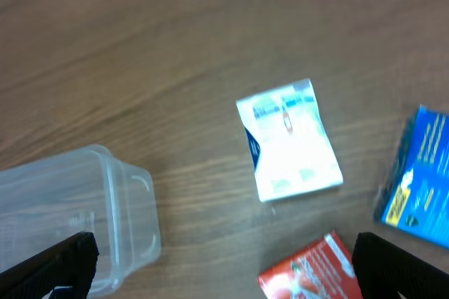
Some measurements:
Expressed in the hand's own frame, the displacement to the red packet is 8.3 cm to the right, 13.6 cm down and 10.3 cm forward.
The side of the gripper that the container near 75,192 is on is the left.
I need to move sideways to line up with the blue box near 435,195, and the move is 18.4 cm to the right.
